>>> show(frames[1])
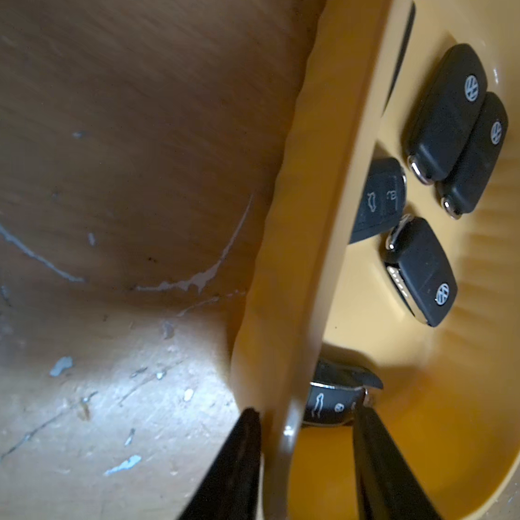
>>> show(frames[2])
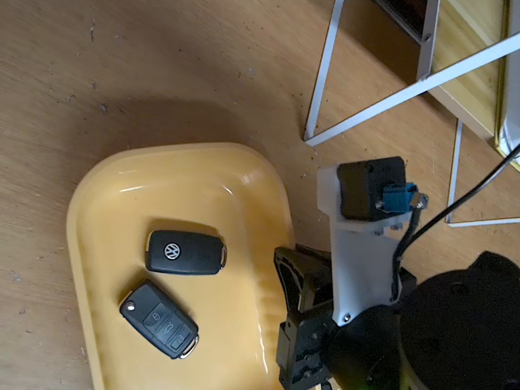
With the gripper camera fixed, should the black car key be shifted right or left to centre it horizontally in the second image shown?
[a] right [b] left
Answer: [a]
